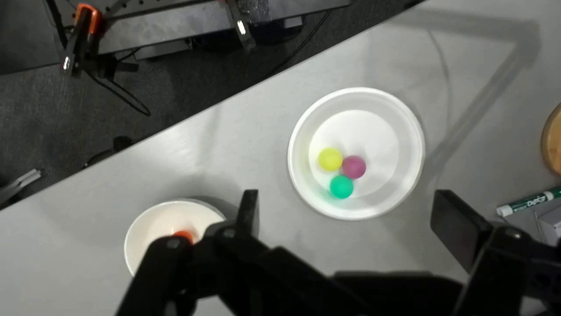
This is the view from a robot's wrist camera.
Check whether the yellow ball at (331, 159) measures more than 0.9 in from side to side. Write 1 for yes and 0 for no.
1

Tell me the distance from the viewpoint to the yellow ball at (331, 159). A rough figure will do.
It's 52 cm away.

